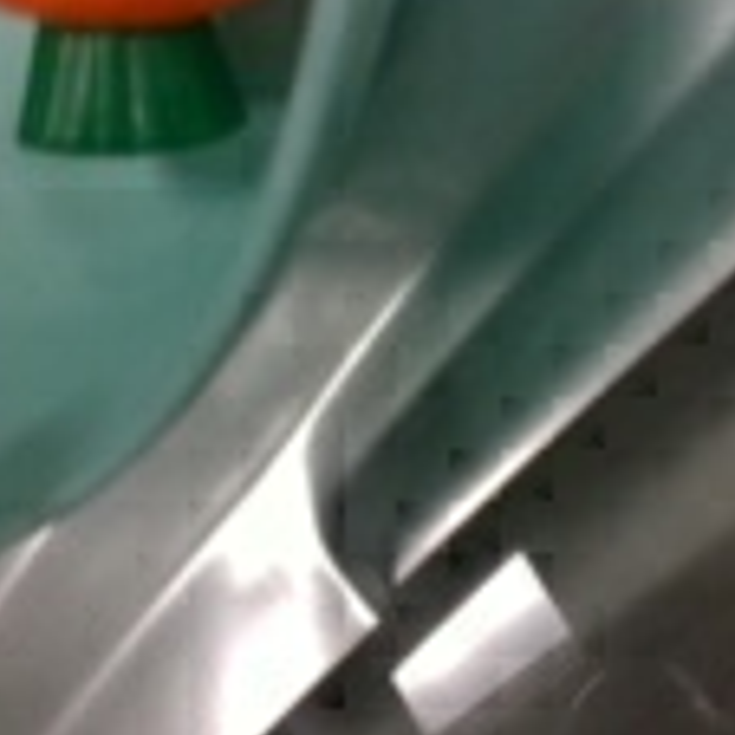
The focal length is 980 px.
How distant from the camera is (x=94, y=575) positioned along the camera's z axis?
0.445 feet

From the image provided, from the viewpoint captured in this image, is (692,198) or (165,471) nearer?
(692,198)

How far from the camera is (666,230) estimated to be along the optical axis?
8.4 cm

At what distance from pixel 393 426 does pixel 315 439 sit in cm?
1.2

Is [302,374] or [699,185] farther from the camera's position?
[302,374]

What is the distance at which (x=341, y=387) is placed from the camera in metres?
0.112

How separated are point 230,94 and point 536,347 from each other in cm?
3.6

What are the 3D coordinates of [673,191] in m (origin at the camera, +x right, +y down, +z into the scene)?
(0.026, -0.015, 0.083)

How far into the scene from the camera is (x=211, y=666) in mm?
130

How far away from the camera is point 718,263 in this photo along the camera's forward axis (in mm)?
81

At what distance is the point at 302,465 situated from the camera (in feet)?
0.384

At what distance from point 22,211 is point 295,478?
0.042m

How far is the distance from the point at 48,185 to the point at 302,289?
0.029m

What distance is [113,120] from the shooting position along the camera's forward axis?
8.1 centimetres

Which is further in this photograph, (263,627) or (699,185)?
(263,627)

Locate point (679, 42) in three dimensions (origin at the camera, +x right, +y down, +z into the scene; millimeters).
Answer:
(26, -27, 83)

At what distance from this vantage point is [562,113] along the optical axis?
0.090 meters
